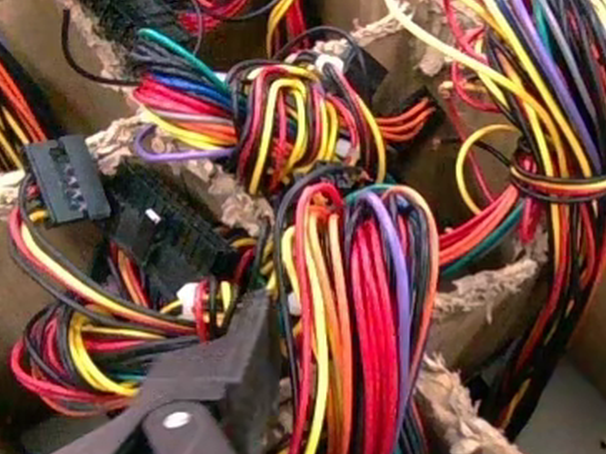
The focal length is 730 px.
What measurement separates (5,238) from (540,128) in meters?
0.145

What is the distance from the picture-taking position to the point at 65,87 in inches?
10.93

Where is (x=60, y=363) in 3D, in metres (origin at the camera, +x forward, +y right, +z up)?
(0.177, -0.056, -0.032)

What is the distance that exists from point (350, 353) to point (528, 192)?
0.061m

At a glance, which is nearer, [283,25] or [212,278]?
[212,278]

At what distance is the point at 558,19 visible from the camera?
0.157 m

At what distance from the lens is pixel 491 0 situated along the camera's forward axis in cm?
16.0

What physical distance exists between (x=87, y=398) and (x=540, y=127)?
4.81 inches

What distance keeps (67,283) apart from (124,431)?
0.075 meters

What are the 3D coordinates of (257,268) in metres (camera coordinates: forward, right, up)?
(0.173, -0.010, -0.010)

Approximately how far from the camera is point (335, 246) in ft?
0.483

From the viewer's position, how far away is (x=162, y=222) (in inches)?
7.21

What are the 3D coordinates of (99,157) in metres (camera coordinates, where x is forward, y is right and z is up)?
(0.195, -0.051, 0.017)

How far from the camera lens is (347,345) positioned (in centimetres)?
14.2

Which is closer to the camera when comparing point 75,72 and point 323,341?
point 323,341

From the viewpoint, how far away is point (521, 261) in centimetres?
18.5

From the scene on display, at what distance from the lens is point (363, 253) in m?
0.147

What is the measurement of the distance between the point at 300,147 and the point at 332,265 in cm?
4.4

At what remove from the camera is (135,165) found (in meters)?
0.194

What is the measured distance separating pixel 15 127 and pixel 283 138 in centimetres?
12.7
